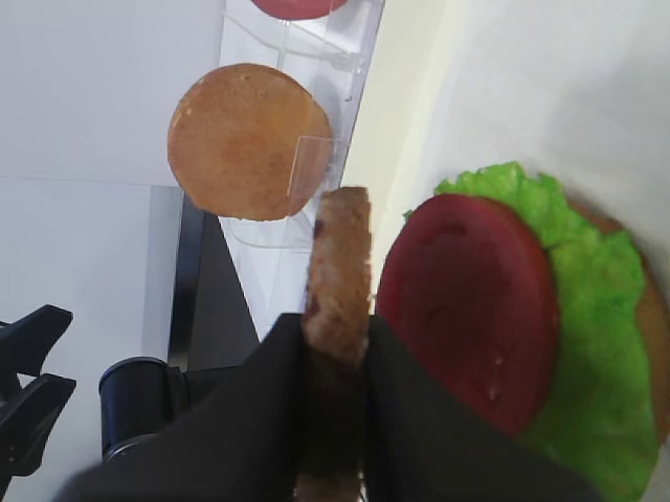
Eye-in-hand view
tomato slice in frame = true
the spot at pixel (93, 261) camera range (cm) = 114.8
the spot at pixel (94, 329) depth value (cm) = 122.1
